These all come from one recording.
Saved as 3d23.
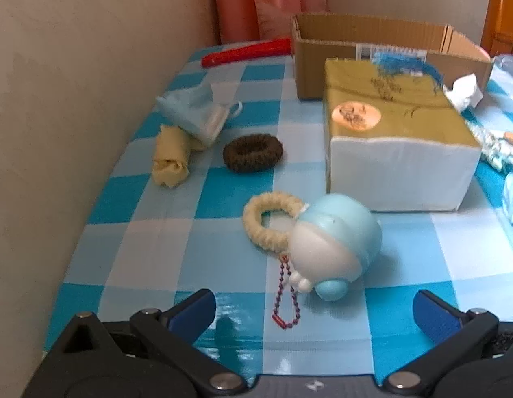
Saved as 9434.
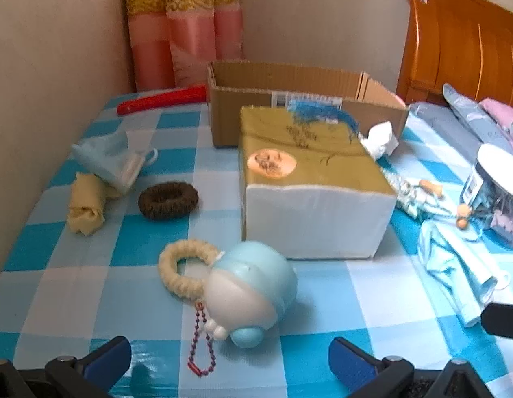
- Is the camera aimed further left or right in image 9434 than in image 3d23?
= right
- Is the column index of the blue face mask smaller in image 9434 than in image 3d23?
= yes
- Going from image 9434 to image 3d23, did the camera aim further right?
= no
